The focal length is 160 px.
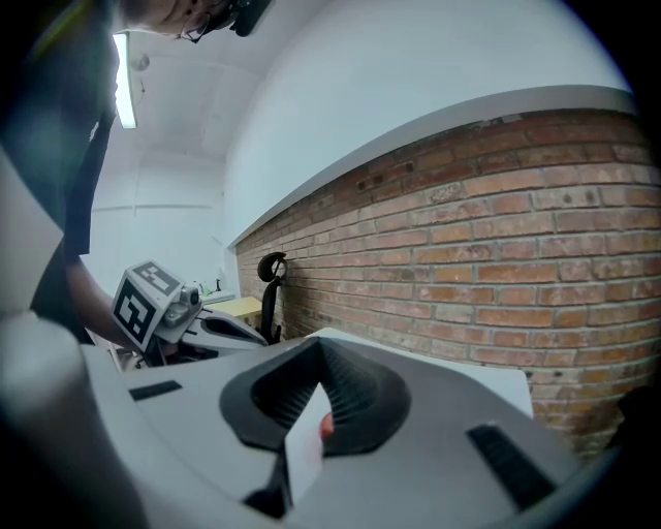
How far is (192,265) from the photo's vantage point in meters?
1.800

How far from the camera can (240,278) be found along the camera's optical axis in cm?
192.8

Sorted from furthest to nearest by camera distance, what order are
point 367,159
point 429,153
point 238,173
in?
point 238,173 > point 367,159 > point 429,153

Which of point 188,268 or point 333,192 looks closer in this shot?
point 333,192

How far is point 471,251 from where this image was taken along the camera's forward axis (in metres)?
0.323

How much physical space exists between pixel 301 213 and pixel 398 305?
66.0 centimetres

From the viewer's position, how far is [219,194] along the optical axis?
6.776 ft

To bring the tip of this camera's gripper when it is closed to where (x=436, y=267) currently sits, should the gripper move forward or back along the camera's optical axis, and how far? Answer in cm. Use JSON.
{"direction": "forward", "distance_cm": 29.0}

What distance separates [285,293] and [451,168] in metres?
1.047

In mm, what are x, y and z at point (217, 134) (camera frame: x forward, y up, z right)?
(1681, 1975, -1670)

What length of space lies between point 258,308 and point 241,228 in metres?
0.715

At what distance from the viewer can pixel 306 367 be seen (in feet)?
0.304

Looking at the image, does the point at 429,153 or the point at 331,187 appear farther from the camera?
the point at 331,187

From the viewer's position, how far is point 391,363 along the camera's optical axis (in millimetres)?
73

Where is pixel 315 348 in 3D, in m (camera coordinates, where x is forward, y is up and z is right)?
(0.100, -0.059, -0.008)

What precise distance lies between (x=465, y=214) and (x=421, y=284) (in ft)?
0.768

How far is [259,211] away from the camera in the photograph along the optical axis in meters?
0.937

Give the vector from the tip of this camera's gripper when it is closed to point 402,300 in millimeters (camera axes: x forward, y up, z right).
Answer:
(372, -65, 255)

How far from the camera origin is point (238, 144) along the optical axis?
1.458 meters

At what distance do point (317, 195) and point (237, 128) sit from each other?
7.088ft

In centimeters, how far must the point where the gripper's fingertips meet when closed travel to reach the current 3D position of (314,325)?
77.6

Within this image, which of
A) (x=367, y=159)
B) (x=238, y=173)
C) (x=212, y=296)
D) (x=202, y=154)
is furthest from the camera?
(x=202, y=154)

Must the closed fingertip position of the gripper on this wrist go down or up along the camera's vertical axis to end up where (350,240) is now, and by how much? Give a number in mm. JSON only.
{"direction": "up", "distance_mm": 148}

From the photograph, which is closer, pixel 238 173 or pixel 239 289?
pixel 238 173

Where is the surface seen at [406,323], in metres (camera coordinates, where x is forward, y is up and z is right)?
(0.469, -0.199, 0.264)

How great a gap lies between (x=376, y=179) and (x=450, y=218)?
0.282 metres

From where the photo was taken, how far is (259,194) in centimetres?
93.0
